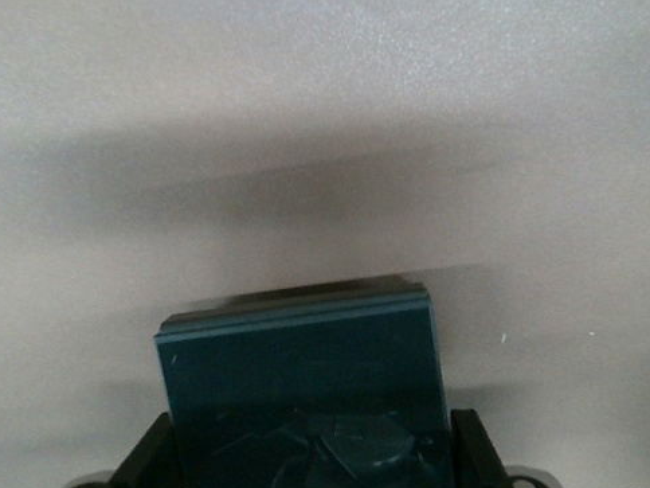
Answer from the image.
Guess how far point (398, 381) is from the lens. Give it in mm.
129mm

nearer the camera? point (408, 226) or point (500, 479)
Point (500, 479)

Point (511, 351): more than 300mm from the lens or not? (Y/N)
N

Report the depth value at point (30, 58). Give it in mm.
142mm

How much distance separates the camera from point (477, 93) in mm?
135mm

